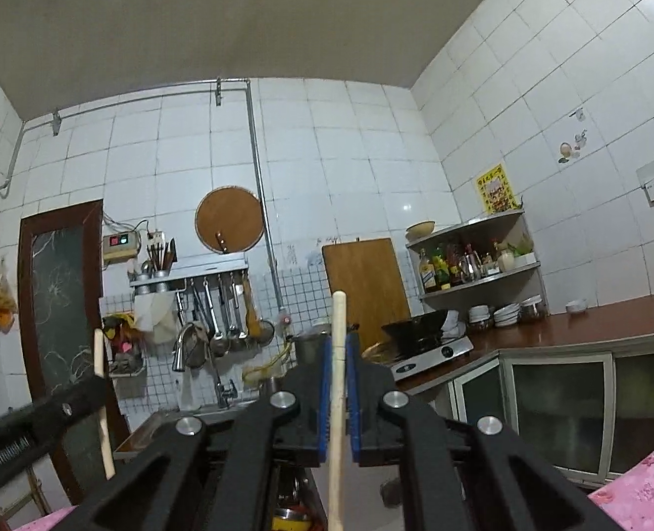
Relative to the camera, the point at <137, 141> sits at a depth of 57 inches.
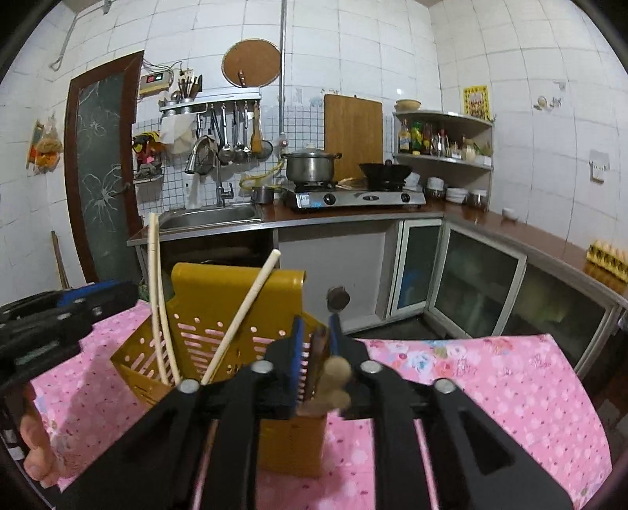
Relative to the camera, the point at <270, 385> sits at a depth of 3 inches.
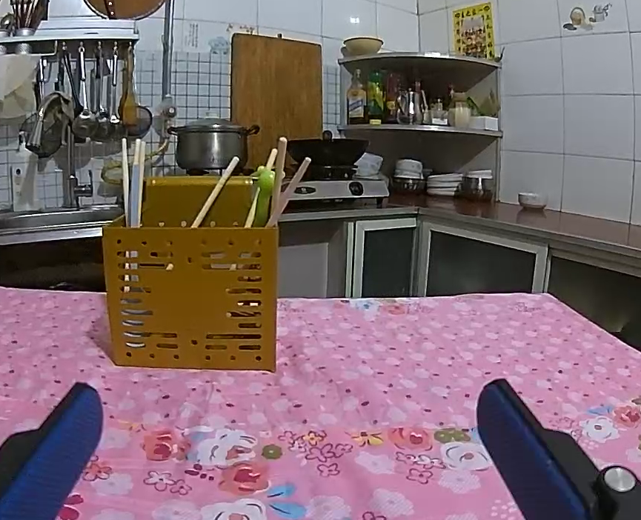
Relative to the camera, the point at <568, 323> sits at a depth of 20 inches.
